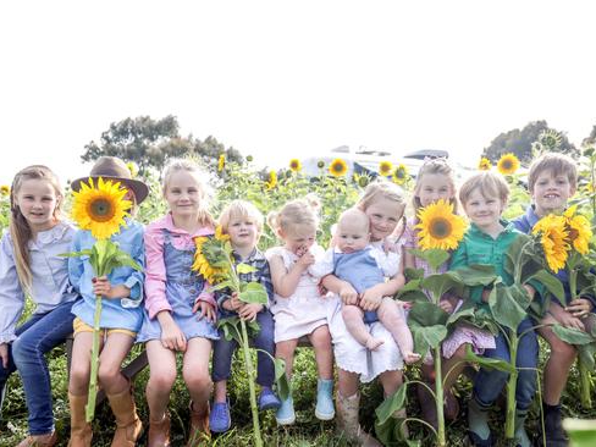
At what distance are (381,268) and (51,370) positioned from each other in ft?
6.63

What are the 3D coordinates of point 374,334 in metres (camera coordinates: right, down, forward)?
(0.34, 0.50, 2.64)

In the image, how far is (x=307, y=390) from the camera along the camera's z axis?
308 centimetres

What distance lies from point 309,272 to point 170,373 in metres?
0.83

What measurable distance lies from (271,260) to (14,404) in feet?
5.16

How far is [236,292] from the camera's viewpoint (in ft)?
8.28

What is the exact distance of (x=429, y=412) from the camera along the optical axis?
2763 mm

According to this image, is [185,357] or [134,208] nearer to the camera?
[185,357]

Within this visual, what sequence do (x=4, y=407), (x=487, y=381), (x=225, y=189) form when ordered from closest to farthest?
(x=487, y=381) → (x=4, y=407) → (x=225, y=189)

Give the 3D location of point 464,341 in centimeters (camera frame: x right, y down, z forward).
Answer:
(72, 51, 254)

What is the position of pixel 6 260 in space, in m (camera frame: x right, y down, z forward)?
(-1.46, 0.19, 2.93)

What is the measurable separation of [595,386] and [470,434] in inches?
36.0

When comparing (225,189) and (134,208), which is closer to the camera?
(134,208)

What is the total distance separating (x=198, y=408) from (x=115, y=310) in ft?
1.92

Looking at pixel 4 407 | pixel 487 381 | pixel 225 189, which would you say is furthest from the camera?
pixel 225 189

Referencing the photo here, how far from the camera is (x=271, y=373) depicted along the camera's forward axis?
2698 millimetres

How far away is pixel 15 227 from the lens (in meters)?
2.93

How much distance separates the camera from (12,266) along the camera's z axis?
2.93 m

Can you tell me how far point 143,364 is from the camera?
2.76 metres

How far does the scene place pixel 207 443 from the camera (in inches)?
103

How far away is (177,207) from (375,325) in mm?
1114

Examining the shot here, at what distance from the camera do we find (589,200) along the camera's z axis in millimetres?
3036
